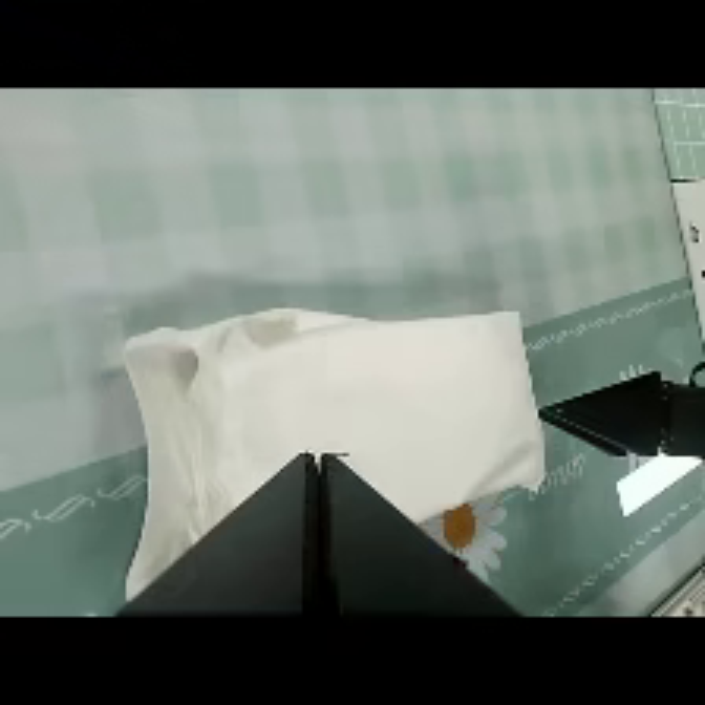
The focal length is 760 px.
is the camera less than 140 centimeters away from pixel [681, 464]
Yes
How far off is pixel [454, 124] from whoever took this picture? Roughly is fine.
Roughly 63 centimeters.
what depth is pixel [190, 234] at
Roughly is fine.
About 45 centimeters.
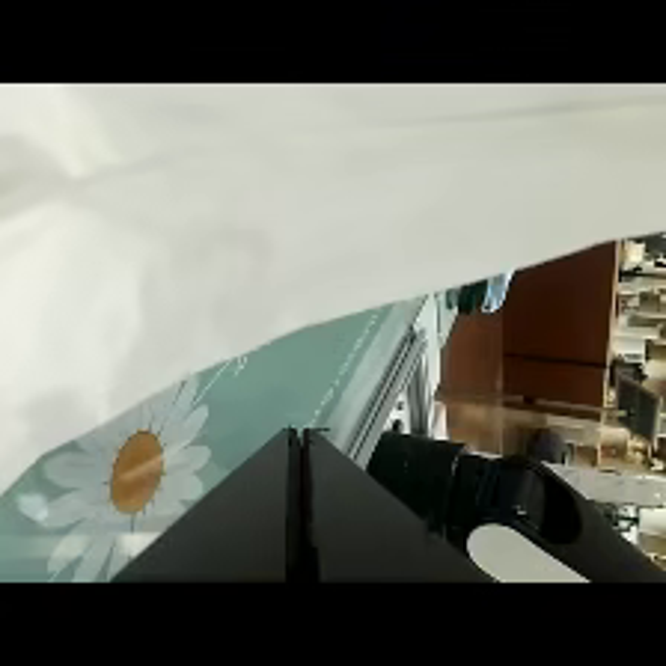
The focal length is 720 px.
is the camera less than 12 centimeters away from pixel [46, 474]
No
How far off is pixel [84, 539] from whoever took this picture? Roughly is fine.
Roughly 31 centimeters.
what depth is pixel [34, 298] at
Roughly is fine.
About 26 centimeters.
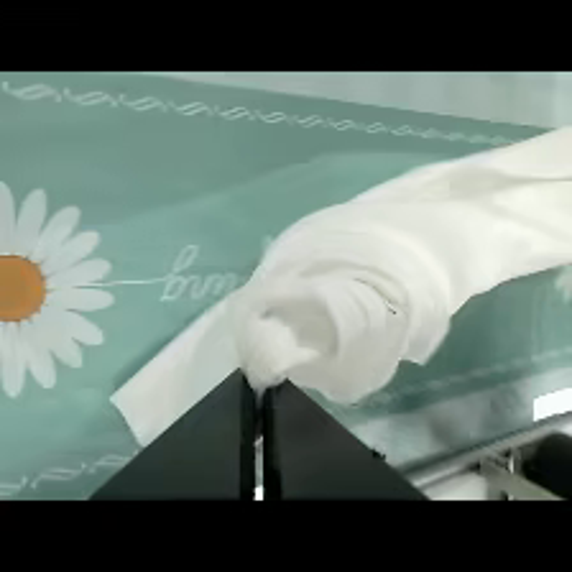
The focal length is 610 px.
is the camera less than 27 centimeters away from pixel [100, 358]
No
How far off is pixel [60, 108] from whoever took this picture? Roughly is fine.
Roughly 36 centimeters.
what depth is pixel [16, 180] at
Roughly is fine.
About 34 centimeters.
